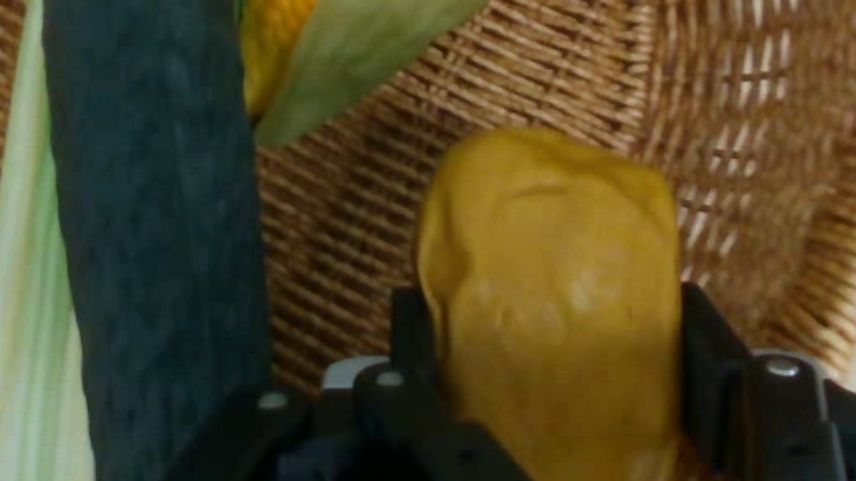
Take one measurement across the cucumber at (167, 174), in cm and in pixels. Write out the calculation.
Real size ≈ 3.9 cm
Edges: (56, 185), (254, 166)
Apparent size = √((254 − 56)² + (185 − 166)²) = 199 px
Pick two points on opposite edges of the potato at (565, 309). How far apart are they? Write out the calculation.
Real size ≈ 4.3 cm
Edges: (432, 321), (679, 299)
Apparent size = √((679 − 432)² + (321 − 299)²) = 248 px
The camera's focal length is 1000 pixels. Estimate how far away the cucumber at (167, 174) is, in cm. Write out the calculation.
Distance = focal length × real size / apparent size = 1000 × 3.9 / 199 = 19.6 cm
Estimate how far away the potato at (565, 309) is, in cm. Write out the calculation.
Distance = focal length × real size / apparent size = 1000 × 4.3 / 248 = 17.3 cm
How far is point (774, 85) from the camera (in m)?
0.244
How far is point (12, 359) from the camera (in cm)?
21.8
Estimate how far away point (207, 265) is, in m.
0.194
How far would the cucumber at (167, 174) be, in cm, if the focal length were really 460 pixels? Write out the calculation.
Distance = focal length × real size / apparent size = 460 × 3.9 / 199 = 9.0 cm
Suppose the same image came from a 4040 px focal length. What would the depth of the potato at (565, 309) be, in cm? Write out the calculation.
Distance = focal length × real size / apparent size = 4040 × 4.3 / 248 = 70.0 cm
